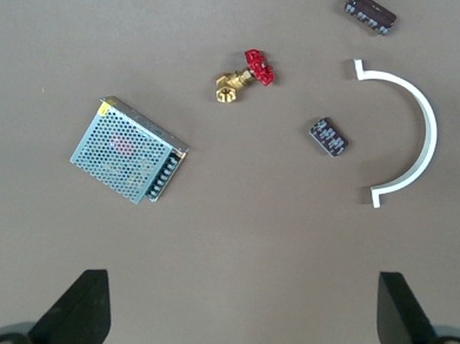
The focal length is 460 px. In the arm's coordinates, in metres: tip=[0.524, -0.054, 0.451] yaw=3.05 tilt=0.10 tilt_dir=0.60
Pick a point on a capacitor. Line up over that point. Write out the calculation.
Capacitor: at (327, 136)
Where the gripper would land: (289, 120)
Offset right in the image ≈ 0.050 m
Offset up in the image ≈ -0.018 m
Image right, in the arm's axes = (cos(yaw), sin(yaw)) = (cos(3.05), sin(3.05)) = (-0.996, 0.091)
Image up, in the arm's axes = (-sin(yaw), cos(yaw)) = (-0.091, -0.996)
Move = offset right · image right + offset up · image up = 0.050 · (-0.996, 0.091) + (-0.018) · (-0.091, -0.996) = (-0.048, 0.022) m
Goal = tip + move = (0.524, -0.054) + (-0.048, 0.022) = (0.476, -0.032) m
Length of the move = √((-0.048)² + 0.022²) = 0.053 m
Lined up before the move (within 0.02 m)? 0.053 ≥ 0.02, so no
